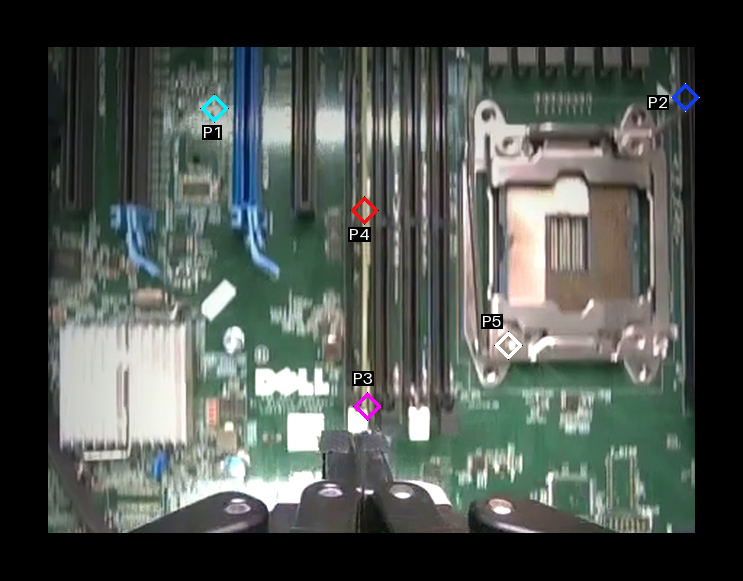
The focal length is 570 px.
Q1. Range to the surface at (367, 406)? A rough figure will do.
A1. 201mm

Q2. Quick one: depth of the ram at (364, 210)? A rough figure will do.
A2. 206mm

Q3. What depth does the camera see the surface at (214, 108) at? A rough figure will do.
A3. 203mm

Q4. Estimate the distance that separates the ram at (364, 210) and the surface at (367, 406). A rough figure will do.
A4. 69mm

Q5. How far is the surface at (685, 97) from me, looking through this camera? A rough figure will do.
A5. 221mm

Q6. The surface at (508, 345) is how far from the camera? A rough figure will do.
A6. 208mm

